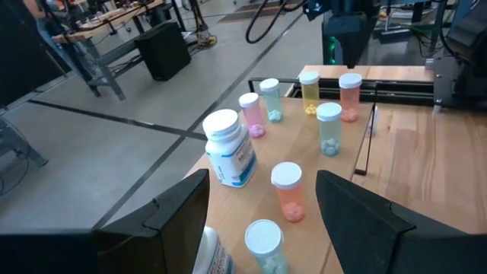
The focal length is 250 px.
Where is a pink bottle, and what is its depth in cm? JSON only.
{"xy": [249, 99], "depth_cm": 32.7}
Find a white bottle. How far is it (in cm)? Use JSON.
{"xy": [230, 153], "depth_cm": 25.9}
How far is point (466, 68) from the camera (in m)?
0.473
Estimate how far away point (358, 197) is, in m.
0.077
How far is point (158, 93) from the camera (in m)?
2.959
